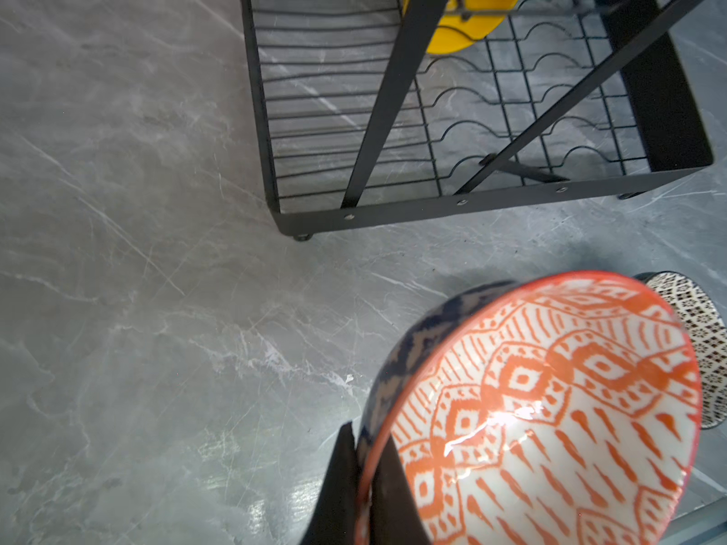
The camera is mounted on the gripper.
When the point at (399,379) and the point at (500,28) are compared by distance to the camera, the closer is the point at (399,379).
The distance from the camera to the point at (72,71) is 276 millimetres.
Measured point to point, the point at (500,28) and the point at (590,520) are 429 millimetres apart.
The point at (590,520) has a depth from the camera of 115 millimetres.
Comparing how far the point at (314,41) and the point at (408,34) are from the camera, the farther is the point at (314,41).
From the viewpoint of this photo, the point at (246,175) is 286 millimetres away.
